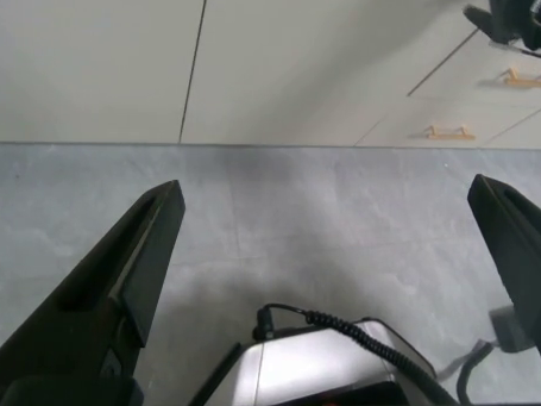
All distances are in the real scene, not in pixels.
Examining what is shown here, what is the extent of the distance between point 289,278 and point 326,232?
14.6cm

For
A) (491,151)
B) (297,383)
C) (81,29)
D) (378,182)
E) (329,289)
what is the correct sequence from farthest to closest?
1. (491,151)
2. (378,182)
3. (329,289)
4. (297,383)
5. (81,29)

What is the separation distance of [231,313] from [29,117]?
499 mm

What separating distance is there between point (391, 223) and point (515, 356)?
50.0 cm

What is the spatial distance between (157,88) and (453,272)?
860 mm

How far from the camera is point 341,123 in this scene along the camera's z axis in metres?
0.775

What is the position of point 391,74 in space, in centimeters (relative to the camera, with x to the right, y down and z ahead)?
(20.2, -21.2, 62.5)

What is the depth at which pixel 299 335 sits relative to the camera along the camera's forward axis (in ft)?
1.918

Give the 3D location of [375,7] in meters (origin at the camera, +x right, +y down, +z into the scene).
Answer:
(0.133, -0.248, 0.480)

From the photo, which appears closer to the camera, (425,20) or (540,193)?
(425,20)

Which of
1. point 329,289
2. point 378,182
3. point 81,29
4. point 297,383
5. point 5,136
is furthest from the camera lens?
point 378,182

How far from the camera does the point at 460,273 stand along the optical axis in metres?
1.008

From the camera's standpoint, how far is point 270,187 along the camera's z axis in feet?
2.992

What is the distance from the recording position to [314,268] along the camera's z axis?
88.6 centimetres

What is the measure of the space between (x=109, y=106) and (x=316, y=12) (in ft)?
1.132

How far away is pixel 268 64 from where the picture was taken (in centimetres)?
56.7

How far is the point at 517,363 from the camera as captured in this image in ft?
3.176

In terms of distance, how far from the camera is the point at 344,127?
31.27 inches

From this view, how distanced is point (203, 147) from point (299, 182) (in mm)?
238

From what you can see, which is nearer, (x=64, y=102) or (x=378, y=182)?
(x=64, y=102)

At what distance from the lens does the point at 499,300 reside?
1020mm

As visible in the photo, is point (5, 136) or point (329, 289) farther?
point (329, 289)

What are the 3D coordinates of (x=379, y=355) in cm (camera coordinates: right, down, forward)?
(17.8, 24.7, 60.3)
